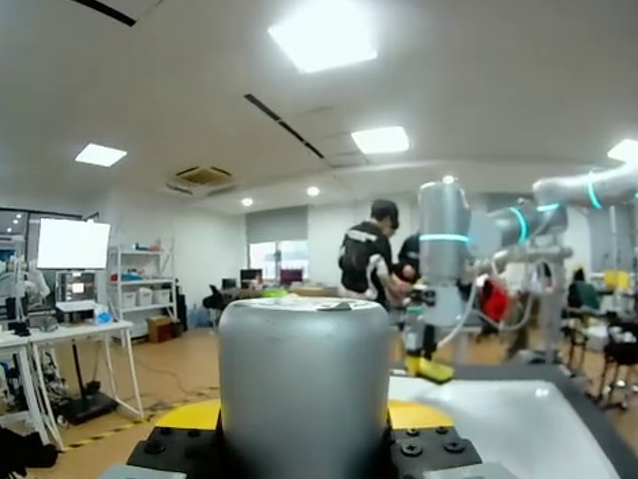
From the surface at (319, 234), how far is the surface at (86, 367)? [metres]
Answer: Roughly 4.432 m in a straight line.
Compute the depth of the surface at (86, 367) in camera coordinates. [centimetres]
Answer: I'd say 228.2 cm.
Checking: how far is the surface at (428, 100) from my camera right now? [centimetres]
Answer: 243.1 cm, roughly.
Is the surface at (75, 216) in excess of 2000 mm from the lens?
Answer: yes
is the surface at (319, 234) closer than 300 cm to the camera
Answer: no
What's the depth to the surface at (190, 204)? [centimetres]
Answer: The depth is 522.8 cm.
